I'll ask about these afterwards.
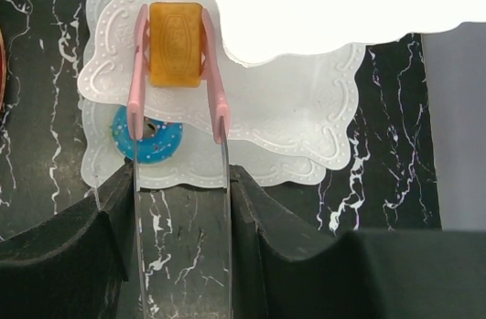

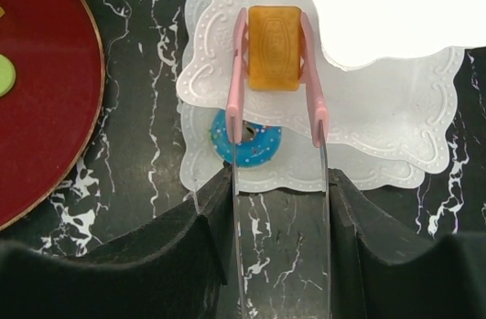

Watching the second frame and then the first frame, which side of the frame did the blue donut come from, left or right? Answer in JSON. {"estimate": "right"}
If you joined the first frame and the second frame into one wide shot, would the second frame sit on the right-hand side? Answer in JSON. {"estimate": "no"}
